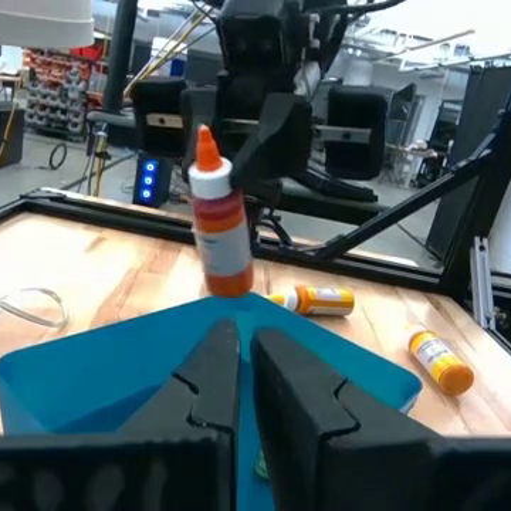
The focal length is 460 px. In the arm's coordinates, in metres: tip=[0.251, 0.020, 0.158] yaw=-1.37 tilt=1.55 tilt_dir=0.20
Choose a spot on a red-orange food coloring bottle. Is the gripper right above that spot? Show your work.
Red-orange food coloring bottle: at (222, 226)
Spot straight below the gripper: below the picture
Offset right in the picture ≈ 0.000 m
Offset up in the picture ≈ 0.150 m
Picture right, in the arm's axes = (cos(yaw), sin(yaw)) = (cos(-1.37), sin(-1.37)) = (0.199, -0.980)
Picture up, in the arm's axes = (-sin(yaw), cos(yaw)) = (0.980, 0.199)
Move = offset right × picture right + offset up × picture up = 0.000 × (0.199, -0.980) + 0.150 × (0.980, 0.199) = (0.147, 0.030) m
Goal = tip + move = (0.251, 0.020) + (0.147, 0.030) = (0.398, 0.050) m
Distance to move = √(0.147² + 0.030²) = 0.150 m
Lined up (within 0.02 m)? 0.150 ≥ 0.02, so no
